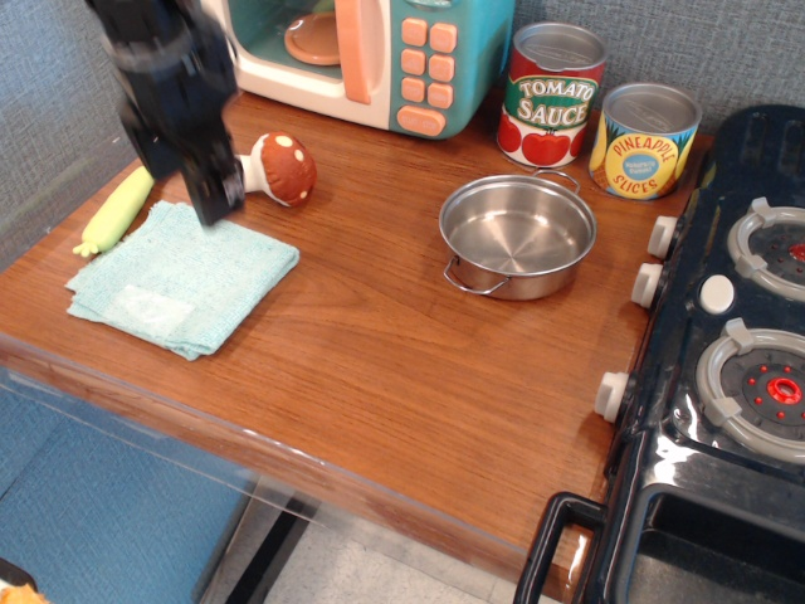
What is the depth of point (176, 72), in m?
0.383
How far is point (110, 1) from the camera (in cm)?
34.8
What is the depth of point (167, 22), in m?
0.362
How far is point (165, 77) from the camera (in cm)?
38.0
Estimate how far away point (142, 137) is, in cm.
44.5
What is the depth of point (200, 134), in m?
0.406
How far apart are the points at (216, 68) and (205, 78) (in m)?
0.008
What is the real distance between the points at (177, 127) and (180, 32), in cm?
4.9
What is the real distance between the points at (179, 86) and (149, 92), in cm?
1.5
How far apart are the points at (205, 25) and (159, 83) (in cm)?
4.0
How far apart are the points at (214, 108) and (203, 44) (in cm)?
4.0
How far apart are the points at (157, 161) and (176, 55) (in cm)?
10.5
